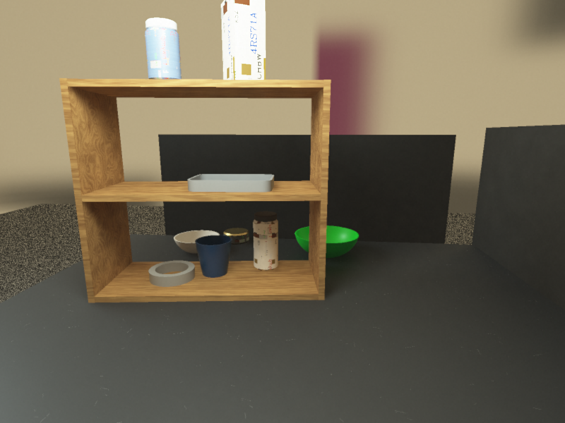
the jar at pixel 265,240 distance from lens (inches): 33.6
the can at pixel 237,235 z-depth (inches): 44.1
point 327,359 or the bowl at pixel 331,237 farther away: bowl at pixel 331,237
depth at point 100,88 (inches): 26.6
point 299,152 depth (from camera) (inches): 55.8
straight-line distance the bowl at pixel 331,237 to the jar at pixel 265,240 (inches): 12.7
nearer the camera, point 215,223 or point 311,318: point 311,318
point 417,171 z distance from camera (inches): 54.6
